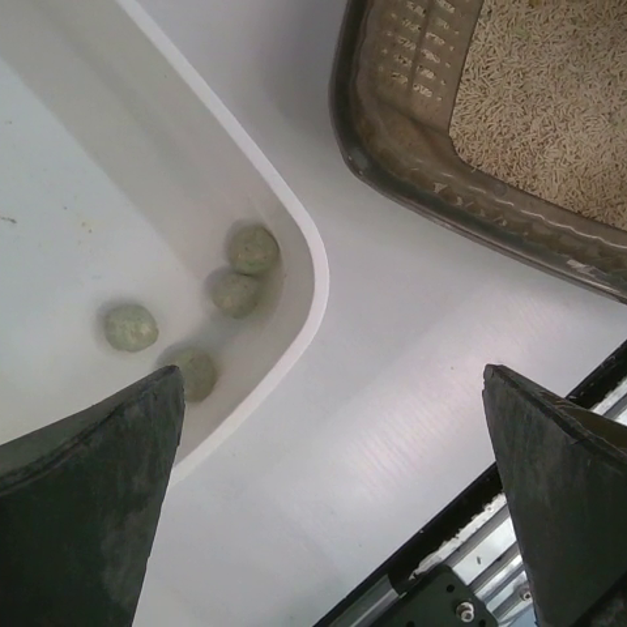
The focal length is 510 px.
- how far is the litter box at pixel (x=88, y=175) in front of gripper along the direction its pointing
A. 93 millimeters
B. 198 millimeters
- B
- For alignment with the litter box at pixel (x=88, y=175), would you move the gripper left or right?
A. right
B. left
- B
